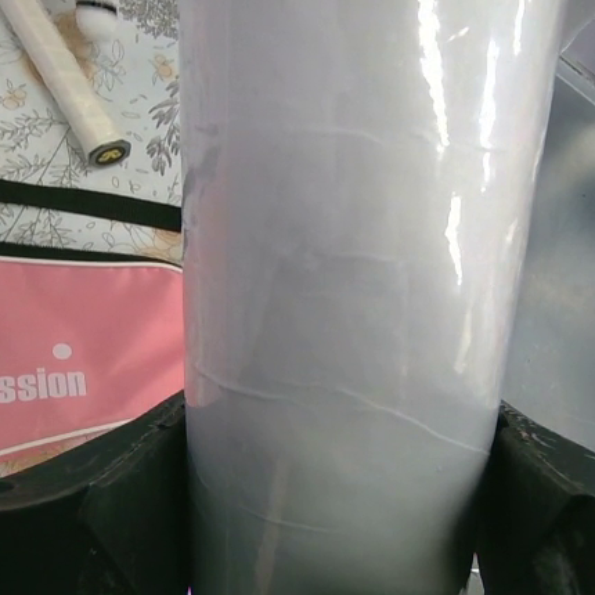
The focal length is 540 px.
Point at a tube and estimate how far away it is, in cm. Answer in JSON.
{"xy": [365, 121], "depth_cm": 7.1}
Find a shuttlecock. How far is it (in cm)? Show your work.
Location: (96, 21)
Edge pixels: (76, 13), (116, 13)
Span in pixels = 116 - 76 = 40 px
True span ~ 3.0 cm
Distance = focal length * true span / span in pixels = 540 * 3.0 / 40 = 40.5 cm
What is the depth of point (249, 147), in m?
0.074
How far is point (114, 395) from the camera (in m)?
0.324
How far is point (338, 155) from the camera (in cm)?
7.2
